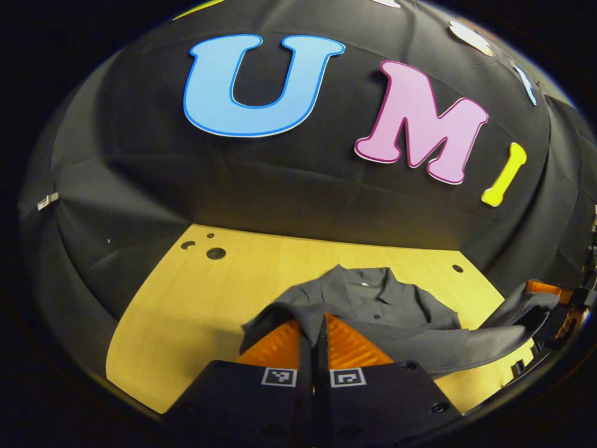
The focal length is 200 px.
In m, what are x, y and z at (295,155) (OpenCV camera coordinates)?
(-0.009, -0.176, 0.430)

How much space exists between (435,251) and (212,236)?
81.7cm

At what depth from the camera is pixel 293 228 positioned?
1.946ft

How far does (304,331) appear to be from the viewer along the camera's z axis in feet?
0.358

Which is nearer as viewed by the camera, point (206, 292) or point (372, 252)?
point (206, 292)

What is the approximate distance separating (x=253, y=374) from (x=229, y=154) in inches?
18.27

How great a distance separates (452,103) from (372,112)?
9.30 inches

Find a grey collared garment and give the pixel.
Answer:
[390,305]

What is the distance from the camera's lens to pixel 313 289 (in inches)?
17.53

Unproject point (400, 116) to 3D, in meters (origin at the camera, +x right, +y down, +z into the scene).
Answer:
(0.224, -0.279, 0.345)

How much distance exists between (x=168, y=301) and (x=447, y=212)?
833 millimetres

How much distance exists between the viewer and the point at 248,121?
1.199 feet

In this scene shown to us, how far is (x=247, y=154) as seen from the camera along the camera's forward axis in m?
0.424

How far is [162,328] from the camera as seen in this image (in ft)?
0.898

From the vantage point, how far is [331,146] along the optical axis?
413 mm

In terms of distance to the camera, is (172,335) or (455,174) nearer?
(172,335)

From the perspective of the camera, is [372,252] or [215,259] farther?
[372,252]

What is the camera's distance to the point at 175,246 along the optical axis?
52.0 centimetres

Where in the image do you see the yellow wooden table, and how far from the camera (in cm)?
(186, 312), 33.2 cm
